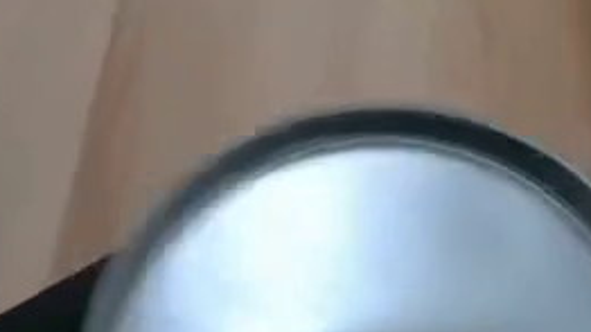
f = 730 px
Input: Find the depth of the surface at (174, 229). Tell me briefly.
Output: The surface at (174, 229) sits 0.087 metres from the camera.
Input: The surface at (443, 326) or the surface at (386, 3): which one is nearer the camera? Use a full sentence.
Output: Between the surface at (443, 326) and the surface at (386, 3), the one more in the foreground is the surface at (443, 326).
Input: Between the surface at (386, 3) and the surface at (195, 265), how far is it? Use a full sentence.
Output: The estimated distance from the surface at (386, 3) to the surface at (195, 265) is 0.144 metres.
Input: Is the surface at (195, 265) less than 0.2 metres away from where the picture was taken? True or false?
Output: true
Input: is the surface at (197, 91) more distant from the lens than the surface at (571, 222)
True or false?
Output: true
